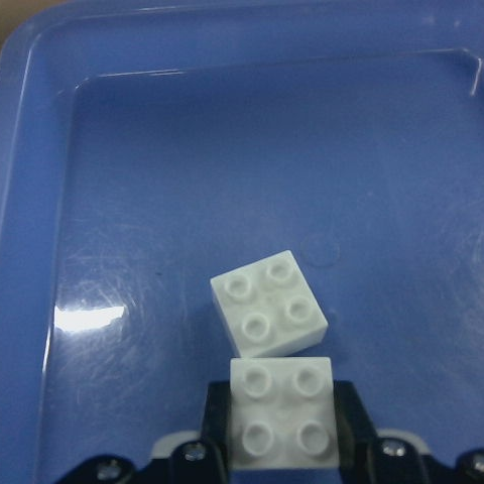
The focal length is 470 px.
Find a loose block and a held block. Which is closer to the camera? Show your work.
Loose block: pixel (268, 304), depth ≈ 16.3 cm
Held block: pixel (281, 413), depth ≈ 14.3 cm
Comparison: 14.3 < 16.3
Answer: held block
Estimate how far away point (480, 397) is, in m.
0.166
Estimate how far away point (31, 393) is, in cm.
16.7
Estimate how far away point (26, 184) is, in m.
0.195
